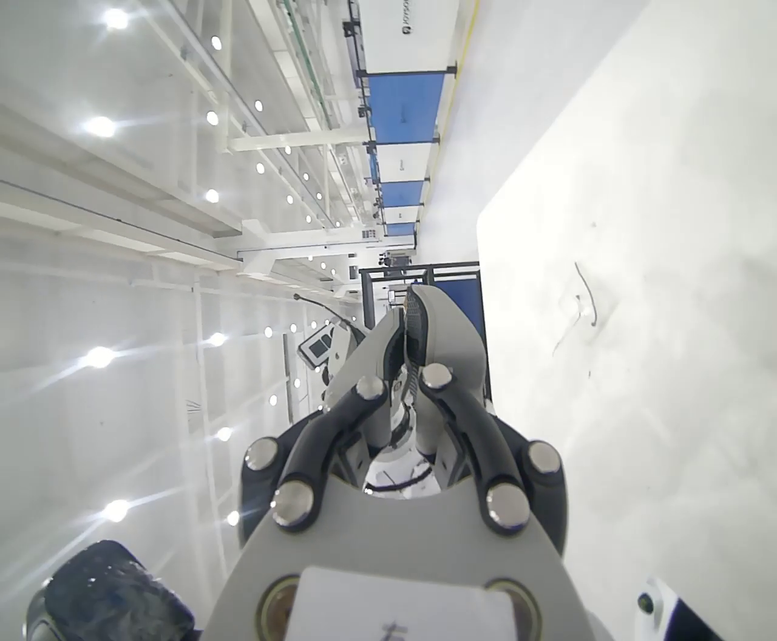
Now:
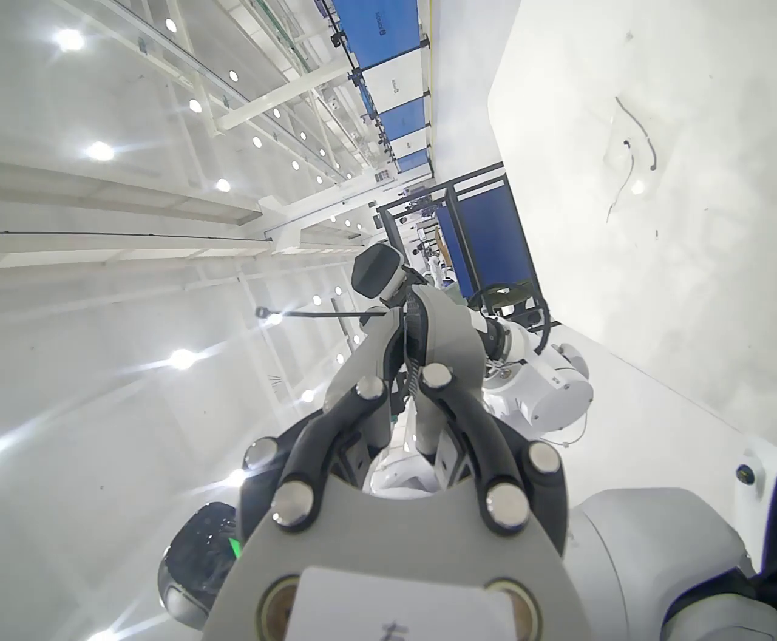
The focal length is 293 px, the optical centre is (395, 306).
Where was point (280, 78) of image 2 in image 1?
[301, 123]
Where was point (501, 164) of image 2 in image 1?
[477, 263]
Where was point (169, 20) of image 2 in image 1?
[216, 38]
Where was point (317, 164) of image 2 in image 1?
[311, 205]
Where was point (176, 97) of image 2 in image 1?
[197, 105]
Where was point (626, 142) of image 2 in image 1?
[578, 296]
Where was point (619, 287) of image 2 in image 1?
[554, 407]
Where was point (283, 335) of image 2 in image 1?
[219, 360]
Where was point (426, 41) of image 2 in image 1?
[437, 139]
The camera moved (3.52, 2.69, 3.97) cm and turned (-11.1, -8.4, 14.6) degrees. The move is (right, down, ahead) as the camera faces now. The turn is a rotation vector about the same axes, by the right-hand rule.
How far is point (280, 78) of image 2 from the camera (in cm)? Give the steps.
Match in image 1: (301, 123)
Lens distortion: too large to triangulate
Depth: about 515.3 cm
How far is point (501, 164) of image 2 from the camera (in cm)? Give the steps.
Match in image 1: (477, 263)
Lens distortion: small
With the camera's turn undone = (477, 263) rotated by (11.1, 8.4, -14.6) degrees = (509, 171)
Shift in x = 509 - 501 = 8 px, too small to triangulate
Depth: about 129.4 cm
